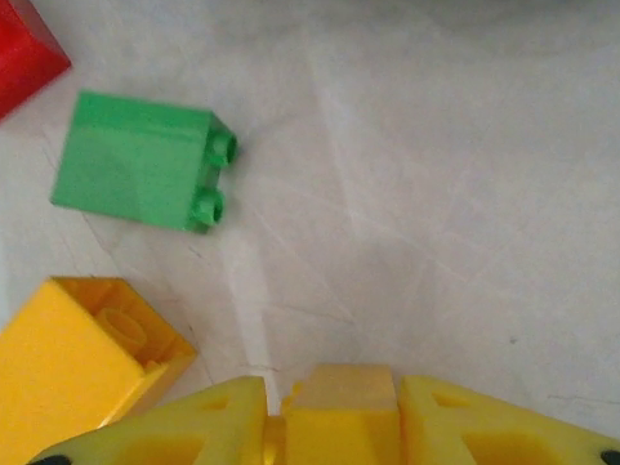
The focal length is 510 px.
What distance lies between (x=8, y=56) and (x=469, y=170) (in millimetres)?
127

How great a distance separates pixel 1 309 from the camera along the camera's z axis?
0.15 metres

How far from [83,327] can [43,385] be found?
1.5 cm

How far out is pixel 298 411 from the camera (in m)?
0.08

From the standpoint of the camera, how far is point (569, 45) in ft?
0.44

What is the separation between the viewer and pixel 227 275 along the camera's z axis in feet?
0.46

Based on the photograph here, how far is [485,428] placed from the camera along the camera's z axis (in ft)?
0.23

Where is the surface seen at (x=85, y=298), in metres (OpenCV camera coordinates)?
(-0.051, 0.015, 0.117)

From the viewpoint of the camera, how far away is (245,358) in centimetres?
13.7

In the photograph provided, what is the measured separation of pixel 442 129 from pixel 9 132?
128 millimetres

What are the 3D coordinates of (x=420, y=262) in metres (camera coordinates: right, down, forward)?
(0.029, 0.008, 0.133)

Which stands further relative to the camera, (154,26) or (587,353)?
(154,26)

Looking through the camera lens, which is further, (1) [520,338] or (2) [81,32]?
(2) [81,32]

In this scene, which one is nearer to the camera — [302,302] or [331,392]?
[331,392]

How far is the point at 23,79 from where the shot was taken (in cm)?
14.4

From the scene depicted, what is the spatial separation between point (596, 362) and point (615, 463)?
0.07 metres

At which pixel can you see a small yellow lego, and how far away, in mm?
(338, 442), 79 mm

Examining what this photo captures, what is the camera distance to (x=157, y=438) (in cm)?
7.2
